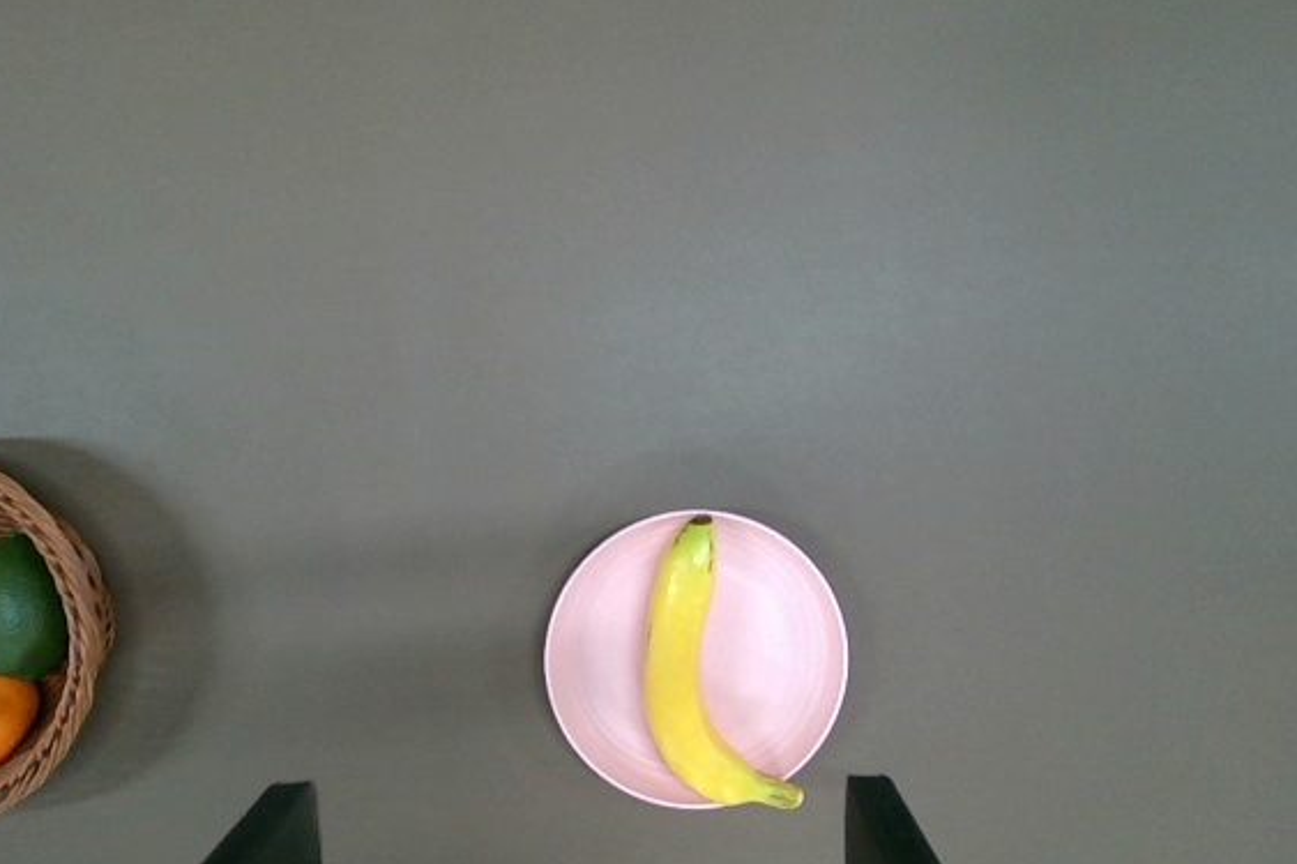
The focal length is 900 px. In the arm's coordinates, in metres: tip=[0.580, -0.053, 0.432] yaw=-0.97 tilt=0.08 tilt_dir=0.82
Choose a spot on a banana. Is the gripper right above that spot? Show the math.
Banana: at (699, 754)
Where the gripper would land: (630, 536)
Gap right in the image ≈ 0.043 m
Gap up in the image ≈ -0.137 m
Image right, in the arm's axes = (cos(yaw), sin(yaw)) = (cos(-0.97), sin(-0.97)) = (0.565, -0.825)
Image up, in the arm's axes = (-sin(yaw), cos(yaw)) = (0.825, 0.565)
Move = gap right · image right + gap up · image up = 0.043 · (0.565, -0.825) + (-0.137) · (0.825, 0.565) = (-0.089, -0.113) m
New position = tip + move = (0.580, -0.053) + (-0.089, -0.113) = (0.491, -0.166) m
Distance to move = √((-0.089)² + (-0.113)²) = 0.144 m
Lined up (within 0.02 m)? 0.144 ≥ 0.02, so no
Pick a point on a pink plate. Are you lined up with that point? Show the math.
Pink plate: at (777, 632)
Where the gripper would land: (630, 536)
Gap right in the image ≈ 0.097 m
Gap up in the image ≈ -0.066 m
Image right, in the arm's axes = (cos(yaw), sin(yaw)) = (cos(-0.97), sin(-0.97)) = (0.565, -0.825)
Image up, in the arm's axes = (-sin(yaw), cos(yaw)) = (0.825, 0.565)
Move = gap right · image right + gap up · image up = 0.097 · (0.565, -0.825) + (-0.066) · (0.825, 0.565) = (0.000, -0.117) m
New position = tip + move = (0.580, -0.053) + (0.000, -0.117) = (0.580, -0.170) m
Distance to move = √(0.000² + (-0.117)²) = 0.117 m
Lined up (within 0.02 m)? 0.117 ≥ 0.02, so no
